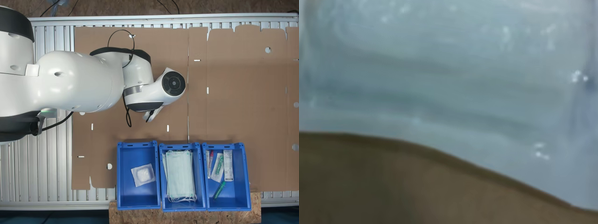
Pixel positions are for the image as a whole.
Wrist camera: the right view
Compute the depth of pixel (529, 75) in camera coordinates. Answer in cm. ~10.0 centimeters
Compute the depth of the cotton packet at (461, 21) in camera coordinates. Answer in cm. ~9.6 centimeters
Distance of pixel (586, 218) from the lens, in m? ~0.116 meters
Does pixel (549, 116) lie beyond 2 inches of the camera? yes
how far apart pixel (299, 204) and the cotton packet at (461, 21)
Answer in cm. ~4.4 centimeters
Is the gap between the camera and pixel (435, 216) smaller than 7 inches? yes
